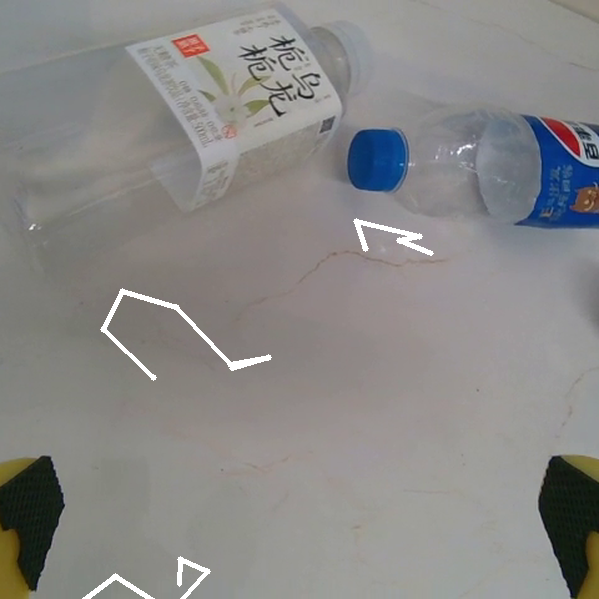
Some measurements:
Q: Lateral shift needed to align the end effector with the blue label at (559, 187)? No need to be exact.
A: right: 6 inches
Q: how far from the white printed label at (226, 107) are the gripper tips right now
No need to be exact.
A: 6 inches
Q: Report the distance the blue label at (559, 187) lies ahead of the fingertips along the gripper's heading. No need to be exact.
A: 7 inches
